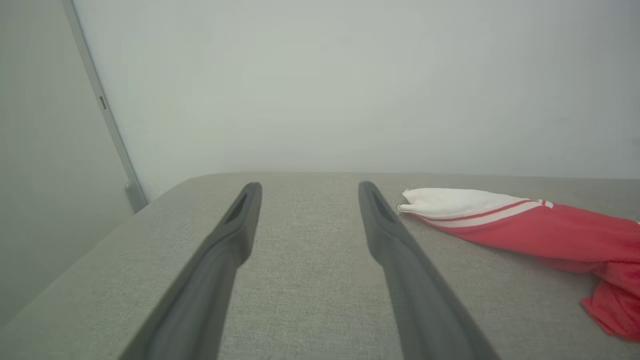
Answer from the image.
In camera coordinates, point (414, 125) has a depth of 64.2 centimeters.
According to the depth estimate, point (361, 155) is 69.4 centimeters from the camera.
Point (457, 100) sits 60.2 centimeters from the camera.
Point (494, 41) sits 54.0 centimeters from the camera.
